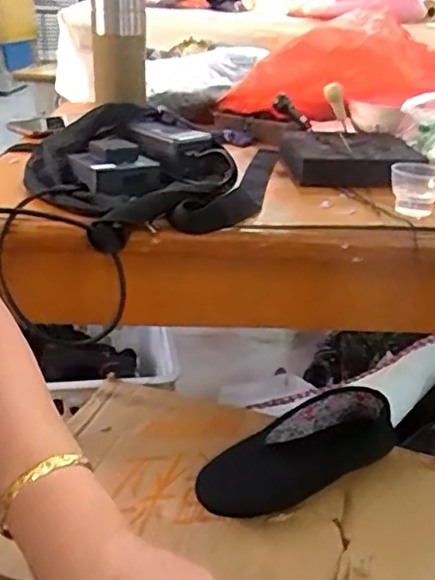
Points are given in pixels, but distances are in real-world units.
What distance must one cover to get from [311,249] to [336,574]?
0.992 ft

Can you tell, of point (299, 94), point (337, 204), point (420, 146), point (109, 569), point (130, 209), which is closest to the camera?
point (109, 569)

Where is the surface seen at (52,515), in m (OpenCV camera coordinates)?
(-0.086, 0.117, 0.313)

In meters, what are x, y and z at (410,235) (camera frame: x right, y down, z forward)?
(0.181, -0.051, 0.567)

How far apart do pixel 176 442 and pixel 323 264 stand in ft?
0.93

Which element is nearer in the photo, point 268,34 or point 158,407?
point 158,407

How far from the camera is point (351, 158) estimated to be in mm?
681

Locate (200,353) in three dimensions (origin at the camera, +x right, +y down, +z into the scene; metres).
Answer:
(-0.041, 0.151, 1.439)

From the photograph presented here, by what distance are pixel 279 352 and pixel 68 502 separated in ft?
3.54

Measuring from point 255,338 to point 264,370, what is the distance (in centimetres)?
9.6

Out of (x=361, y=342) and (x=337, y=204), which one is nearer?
(x=337, y=204)

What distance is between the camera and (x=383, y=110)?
0.83 m

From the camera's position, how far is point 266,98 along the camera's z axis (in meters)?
0.90

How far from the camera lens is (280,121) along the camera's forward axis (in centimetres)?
83.3

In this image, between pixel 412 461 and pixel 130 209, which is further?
pixel 412 461

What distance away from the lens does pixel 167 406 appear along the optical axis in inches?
30.87

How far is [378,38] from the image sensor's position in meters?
0.79

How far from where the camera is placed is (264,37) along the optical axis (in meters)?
1.10

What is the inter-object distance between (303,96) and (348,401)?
16.89 inches

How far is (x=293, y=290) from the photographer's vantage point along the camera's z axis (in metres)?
0.60

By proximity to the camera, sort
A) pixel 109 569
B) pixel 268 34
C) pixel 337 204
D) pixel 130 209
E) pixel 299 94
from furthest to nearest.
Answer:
1. pixel 268 34
2. pixel 299 94
3. pixel 337 204
4. pixel 130 209
5. pixel 109 569

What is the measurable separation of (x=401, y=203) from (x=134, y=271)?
0.906 ft

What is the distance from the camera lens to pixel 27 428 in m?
0.34
